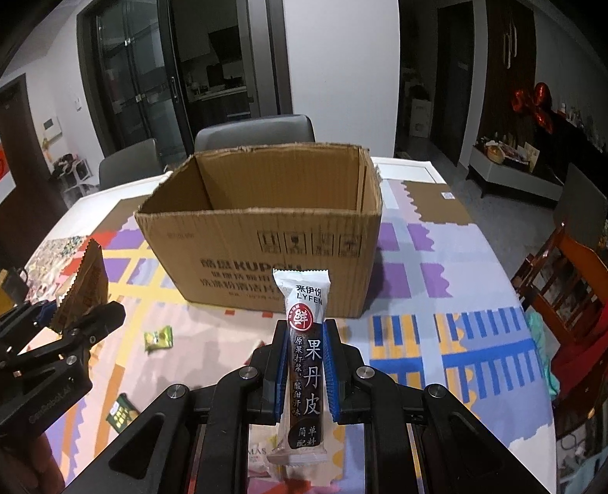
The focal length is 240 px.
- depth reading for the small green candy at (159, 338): 249 millimeters
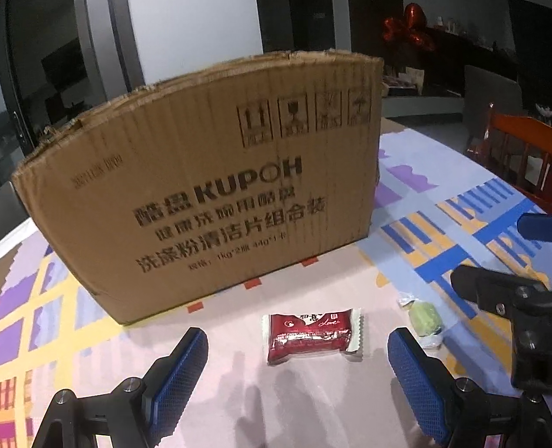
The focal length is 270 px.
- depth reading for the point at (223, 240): 175 millimeters
